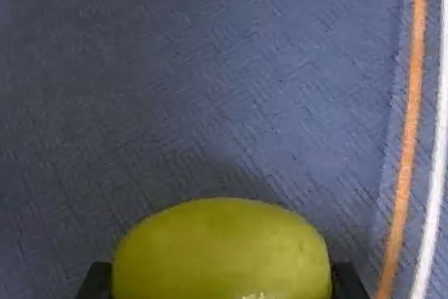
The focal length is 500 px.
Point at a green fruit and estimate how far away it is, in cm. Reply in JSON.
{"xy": [217, 279], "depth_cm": 9.6}
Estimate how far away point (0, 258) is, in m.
0.15
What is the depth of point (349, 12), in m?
0.15
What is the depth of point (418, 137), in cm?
13.6
